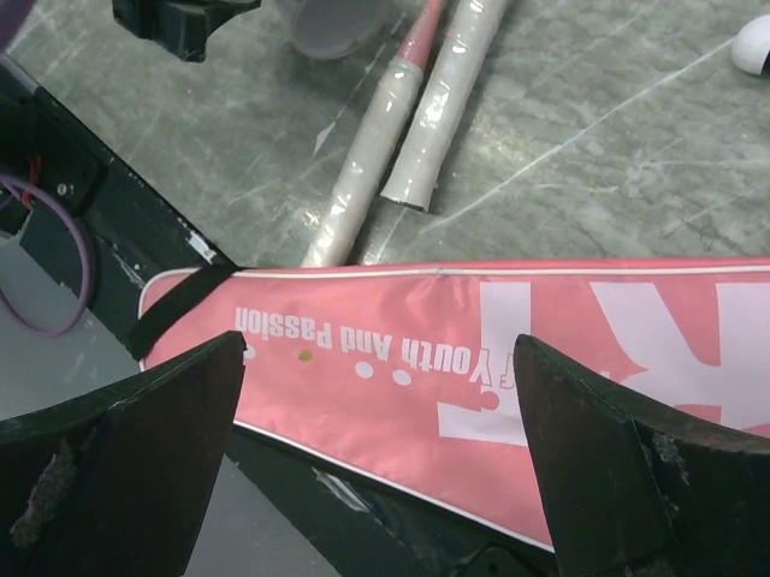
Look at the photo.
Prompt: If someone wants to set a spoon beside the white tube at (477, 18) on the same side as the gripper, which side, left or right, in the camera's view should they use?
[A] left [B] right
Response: A

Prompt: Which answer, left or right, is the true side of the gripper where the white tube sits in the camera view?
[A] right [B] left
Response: A

